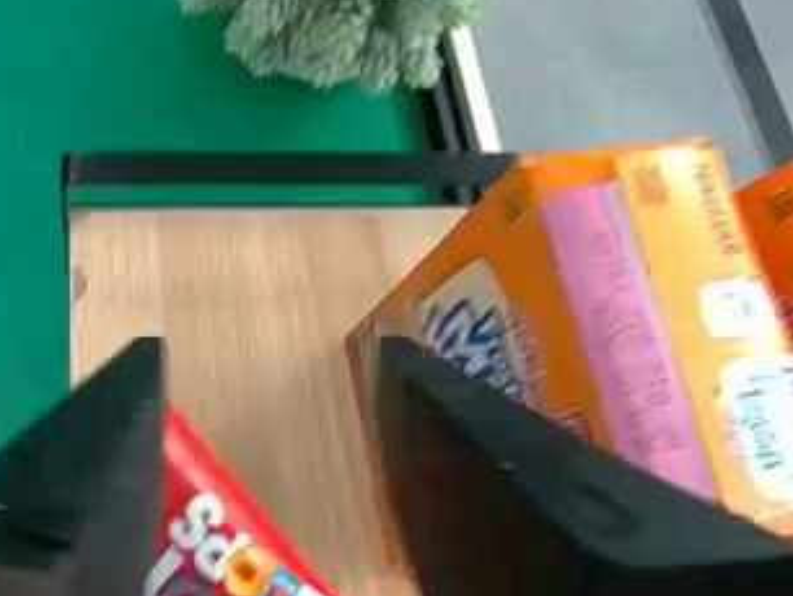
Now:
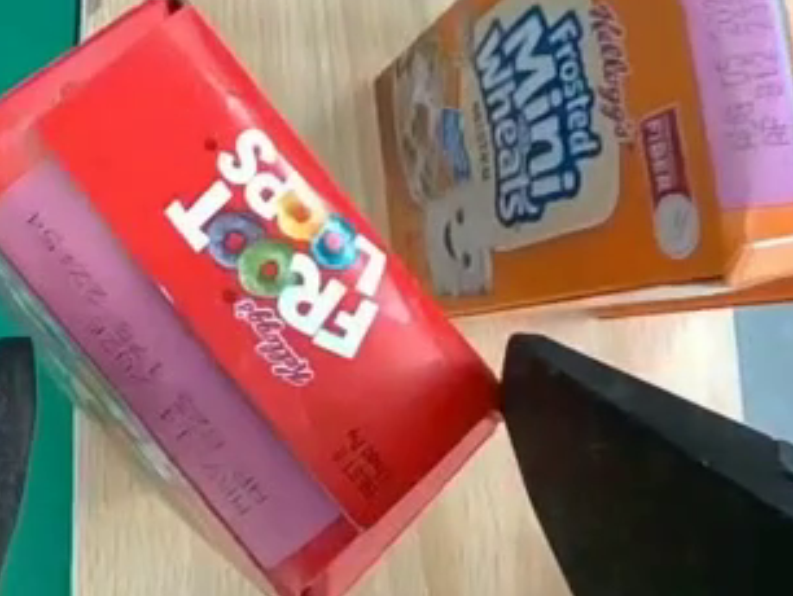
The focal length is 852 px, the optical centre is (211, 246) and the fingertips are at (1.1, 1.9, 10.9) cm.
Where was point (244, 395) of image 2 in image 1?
out of view
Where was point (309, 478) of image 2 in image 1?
out of view
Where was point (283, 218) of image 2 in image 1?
[231, 578]
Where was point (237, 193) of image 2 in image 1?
[187, 558]
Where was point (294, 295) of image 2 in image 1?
out of view
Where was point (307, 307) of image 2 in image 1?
out of view
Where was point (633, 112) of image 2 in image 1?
[554, 408]
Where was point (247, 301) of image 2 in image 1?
out of view
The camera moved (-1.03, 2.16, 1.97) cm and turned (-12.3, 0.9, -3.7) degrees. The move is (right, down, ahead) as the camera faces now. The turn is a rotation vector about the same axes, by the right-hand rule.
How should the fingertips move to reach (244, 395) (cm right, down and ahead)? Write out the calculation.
Match in image 1: out of view, so can't triangulate
Depth ≈ 10.2 cm
Right of the camera = (x − centre x) × depth / focal length = (244 − 211) × 10.2 / 852 = 0.4 cm
Down from the camera = (y − centre y) × depth / focal length = (395 − 246) × 10.2 / 852 = 1.8 cm
Offset = (right, down, depth) − fingertips = (0.4, 1.8, 10.2) − (1.1, 1.9, 10.9) = (-0.7, -0.1, -0.7) cm
If I closed now, would that point be between the fingertips? yes
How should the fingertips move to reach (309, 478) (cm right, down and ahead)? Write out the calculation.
Match in image 1: out of view, so can't triangulate
Depth ≈ 10.2 cm
Right of the camera = (x − centre x) × depth / focal length = (309 − 211) × 10.2 / 852 = 1.2 cm
Down from the camera = (y − centre y) × depth / focal length = (478 − 246) × 10.2 / 852 = 2.8 cm
Offset = (right, down, depth) − fingertips = (1.2, 2.8, 10.2) − (1.1, 1.9, 10.9) = (0.1, 0.9, -0.7) cm
If I closed now, would that point be between the fingertips? yes
